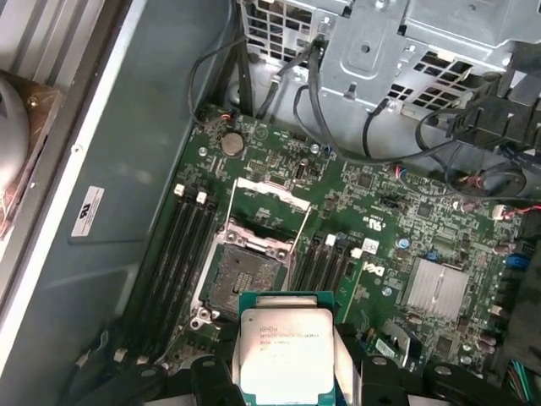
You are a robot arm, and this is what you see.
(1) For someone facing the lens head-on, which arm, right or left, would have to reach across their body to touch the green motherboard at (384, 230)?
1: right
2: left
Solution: 1
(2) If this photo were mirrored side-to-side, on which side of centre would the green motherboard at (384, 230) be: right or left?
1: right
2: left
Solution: 2
